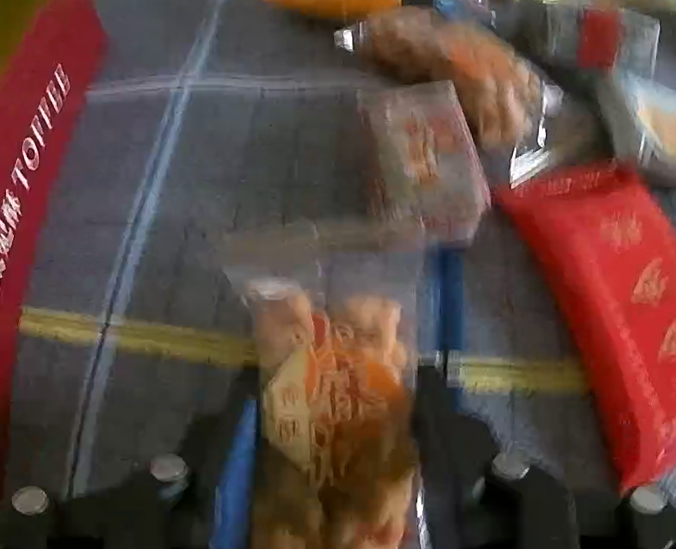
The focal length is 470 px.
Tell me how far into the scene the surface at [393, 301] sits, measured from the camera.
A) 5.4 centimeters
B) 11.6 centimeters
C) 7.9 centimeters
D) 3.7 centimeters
B
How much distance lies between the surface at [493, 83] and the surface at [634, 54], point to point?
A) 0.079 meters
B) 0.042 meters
A
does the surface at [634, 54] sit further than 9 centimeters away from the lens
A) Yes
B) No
A
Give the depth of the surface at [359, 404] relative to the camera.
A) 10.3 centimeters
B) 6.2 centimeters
A
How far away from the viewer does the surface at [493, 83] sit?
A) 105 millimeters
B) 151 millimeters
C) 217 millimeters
B
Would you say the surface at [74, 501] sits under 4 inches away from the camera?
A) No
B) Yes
B
